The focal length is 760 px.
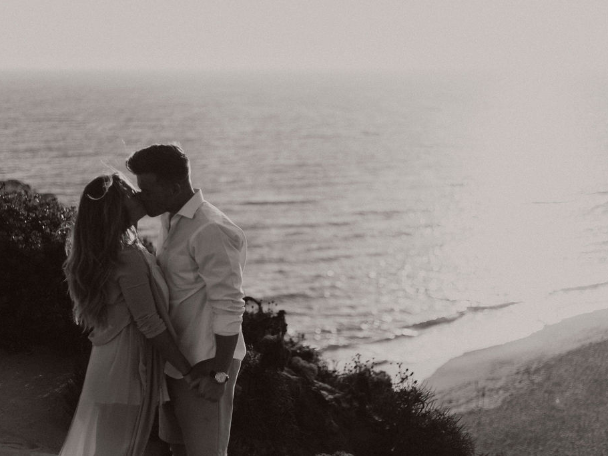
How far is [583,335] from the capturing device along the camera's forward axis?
13461 millimetres

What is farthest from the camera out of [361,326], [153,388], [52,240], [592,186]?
[592,186]

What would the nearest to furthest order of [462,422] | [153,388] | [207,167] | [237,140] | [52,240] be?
[153,388] < [52,240] < [462,422] < [207,167] < [237,140]

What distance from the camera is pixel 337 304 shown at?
17.3 meters

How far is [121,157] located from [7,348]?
3851 centimetres

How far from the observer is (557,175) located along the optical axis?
4308cm

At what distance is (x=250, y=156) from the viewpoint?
52.0 meters

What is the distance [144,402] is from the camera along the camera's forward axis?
380 centimetres

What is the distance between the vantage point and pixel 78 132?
6600cm

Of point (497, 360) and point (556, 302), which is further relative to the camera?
point (556, 302)

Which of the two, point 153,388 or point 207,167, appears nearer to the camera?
point 153,388

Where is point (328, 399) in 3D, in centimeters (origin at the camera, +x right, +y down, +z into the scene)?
(24, 171, 757)

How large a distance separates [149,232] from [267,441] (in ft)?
63.3

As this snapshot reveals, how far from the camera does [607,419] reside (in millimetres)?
8995

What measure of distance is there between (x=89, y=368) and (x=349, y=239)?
21335 millimetres

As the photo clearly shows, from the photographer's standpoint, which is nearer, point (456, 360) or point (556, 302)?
point (456, 360)

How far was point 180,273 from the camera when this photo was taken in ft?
12.1

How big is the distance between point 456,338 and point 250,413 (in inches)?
339

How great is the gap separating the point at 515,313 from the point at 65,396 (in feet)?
38.6

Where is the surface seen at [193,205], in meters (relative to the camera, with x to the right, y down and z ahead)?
(-0.53, -0.11, 3.65)

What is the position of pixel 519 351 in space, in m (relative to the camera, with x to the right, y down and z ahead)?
(3.63, 2.08, 12.84)

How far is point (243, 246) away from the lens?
3.71 metres

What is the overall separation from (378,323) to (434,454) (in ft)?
27.8
